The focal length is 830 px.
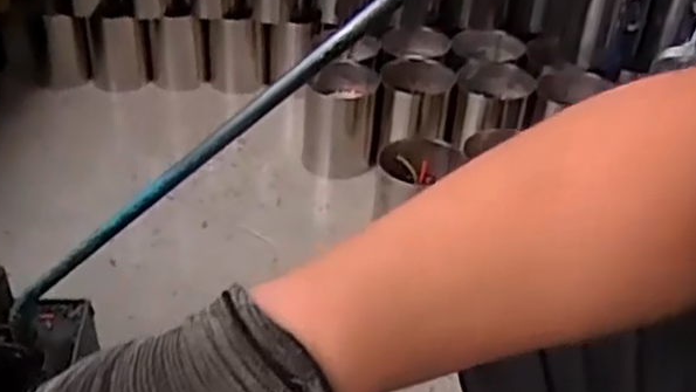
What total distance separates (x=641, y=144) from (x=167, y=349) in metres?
0.206

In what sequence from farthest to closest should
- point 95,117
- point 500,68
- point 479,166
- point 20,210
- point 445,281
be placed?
point 95,117 > point 500,68 > point 20,210 > point 479,166 > point 445,281

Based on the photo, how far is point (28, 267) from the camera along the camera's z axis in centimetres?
129.1

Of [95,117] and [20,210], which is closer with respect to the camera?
[20,210]

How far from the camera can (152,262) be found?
4.145 feet

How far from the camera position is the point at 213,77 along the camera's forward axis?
5.438 feet

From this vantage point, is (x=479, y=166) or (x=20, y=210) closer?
(x=479, y=166)

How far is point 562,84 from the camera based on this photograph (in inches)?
55.79

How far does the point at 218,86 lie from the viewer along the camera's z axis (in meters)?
1.674

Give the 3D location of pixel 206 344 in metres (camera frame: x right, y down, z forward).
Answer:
(-0.052, 0.054, 0.296)

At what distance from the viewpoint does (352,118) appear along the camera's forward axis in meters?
1.418

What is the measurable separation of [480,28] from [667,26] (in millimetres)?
295

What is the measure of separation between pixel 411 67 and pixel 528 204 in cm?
109.6

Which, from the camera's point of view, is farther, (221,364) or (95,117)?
(95,117)

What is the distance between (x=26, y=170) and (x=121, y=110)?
1.002 ft

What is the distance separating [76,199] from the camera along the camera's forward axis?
1.355m

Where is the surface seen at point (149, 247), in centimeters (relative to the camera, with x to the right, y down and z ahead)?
(-31.2, 8.0, 126.8)

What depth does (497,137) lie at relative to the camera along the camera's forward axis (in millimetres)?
1291

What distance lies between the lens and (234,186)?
140.5 centimetres

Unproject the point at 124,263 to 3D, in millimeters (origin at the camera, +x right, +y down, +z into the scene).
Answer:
(-347, 105, 1246)

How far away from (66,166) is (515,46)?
2.646ft

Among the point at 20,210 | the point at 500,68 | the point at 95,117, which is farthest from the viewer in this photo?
the point at 95,117

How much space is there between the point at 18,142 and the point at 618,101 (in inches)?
48.72
